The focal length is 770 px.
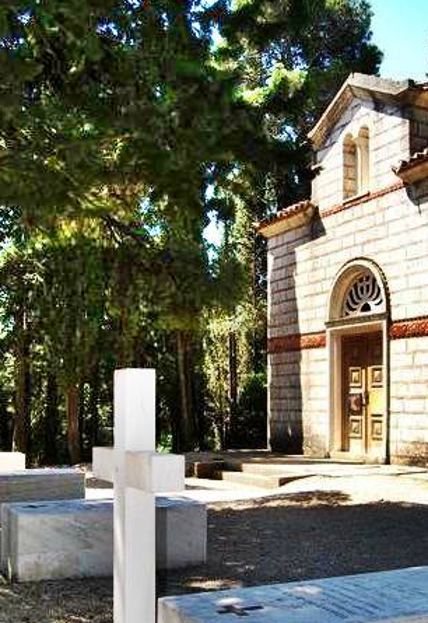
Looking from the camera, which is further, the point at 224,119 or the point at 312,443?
the point at 312,443

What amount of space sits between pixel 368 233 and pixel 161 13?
9072 millimetres

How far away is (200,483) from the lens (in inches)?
543

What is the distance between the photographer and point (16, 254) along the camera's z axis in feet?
62.8

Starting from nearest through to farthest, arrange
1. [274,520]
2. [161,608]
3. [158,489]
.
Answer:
[158,489] < [161,608] < [274,520]

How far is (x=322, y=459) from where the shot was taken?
15.4m

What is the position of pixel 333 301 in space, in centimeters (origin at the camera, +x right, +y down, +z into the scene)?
(251, -20, 1621)

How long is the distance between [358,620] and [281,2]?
19.0ft

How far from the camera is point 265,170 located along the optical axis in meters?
6.80

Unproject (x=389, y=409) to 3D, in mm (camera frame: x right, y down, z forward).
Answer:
(3271, 1824, 14281)

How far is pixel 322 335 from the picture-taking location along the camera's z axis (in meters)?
16.5

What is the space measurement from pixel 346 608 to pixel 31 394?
23.5 meters

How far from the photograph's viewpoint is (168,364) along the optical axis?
2476 cm

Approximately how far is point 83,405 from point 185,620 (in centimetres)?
2347

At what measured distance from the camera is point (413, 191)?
46.2 feet

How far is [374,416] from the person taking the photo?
1504 centimetres

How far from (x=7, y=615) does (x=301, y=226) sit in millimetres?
13295

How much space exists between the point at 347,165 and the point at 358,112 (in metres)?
1.08

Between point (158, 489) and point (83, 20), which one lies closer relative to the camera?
point (158, 489)

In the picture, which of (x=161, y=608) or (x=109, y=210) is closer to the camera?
(x=161, y=608)

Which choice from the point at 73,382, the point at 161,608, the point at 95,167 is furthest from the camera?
the point at 73,382

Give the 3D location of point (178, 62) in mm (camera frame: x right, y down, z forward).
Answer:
(-280, -1958, 6199)

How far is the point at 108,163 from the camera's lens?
23.1 feet
